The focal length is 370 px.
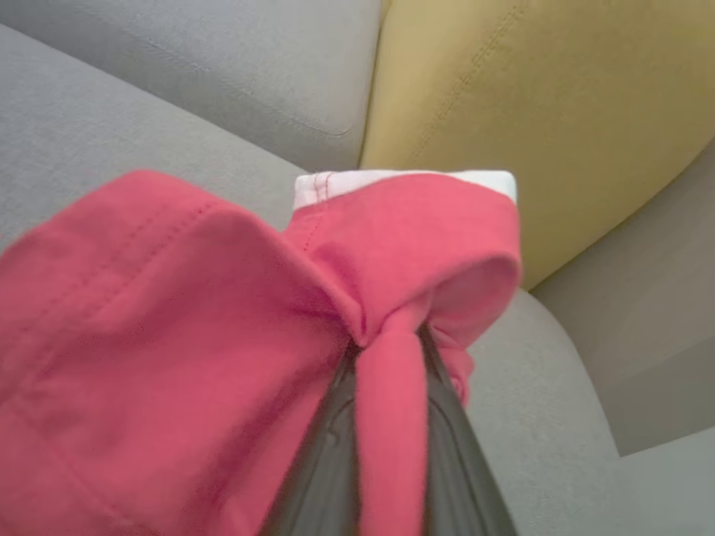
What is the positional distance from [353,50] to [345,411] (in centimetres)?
75.3

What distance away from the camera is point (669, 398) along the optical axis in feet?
1.407

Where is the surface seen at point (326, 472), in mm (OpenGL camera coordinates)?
(-5, -34, -58)

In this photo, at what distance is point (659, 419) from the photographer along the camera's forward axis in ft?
1.547

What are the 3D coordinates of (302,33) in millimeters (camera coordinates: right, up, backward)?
(-82, 349, -577)

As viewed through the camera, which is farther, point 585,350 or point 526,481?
point 585,350

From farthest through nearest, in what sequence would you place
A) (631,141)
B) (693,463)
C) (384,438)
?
(693,463) > (631,141) > (384,438)

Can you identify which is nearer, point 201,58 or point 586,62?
point 586,62

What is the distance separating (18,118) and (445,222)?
252 millimetres

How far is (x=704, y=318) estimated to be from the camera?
1.140 ft

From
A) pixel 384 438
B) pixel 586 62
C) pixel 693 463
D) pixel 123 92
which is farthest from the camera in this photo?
pixel 693 463

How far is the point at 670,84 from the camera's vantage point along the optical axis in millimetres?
343

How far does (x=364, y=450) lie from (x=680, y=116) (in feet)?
1.600

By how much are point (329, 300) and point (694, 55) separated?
45.9cm

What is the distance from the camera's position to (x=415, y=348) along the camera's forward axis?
76mm

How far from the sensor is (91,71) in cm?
28.9

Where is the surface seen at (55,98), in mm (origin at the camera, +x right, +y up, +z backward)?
(-189, 106, -244)

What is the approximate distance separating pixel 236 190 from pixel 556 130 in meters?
0.328

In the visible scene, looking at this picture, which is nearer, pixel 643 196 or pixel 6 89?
pixel 6 89

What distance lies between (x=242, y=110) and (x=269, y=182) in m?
0.211

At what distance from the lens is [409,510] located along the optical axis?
54mm

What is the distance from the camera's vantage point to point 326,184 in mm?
142

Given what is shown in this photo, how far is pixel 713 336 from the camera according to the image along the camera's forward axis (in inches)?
13.26
